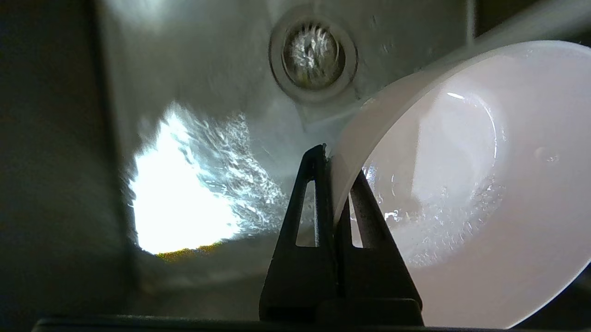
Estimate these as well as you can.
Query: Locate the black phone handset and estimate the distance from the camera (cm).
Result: not in the image
Query: Point to the drain strainer, then give the depth in cm.
Result: (313, 56), 36.9 centimeters
Query: How far is pixel (507, 210) to pixel (481, 174), in cm?
Result: ~2.5 centimeters
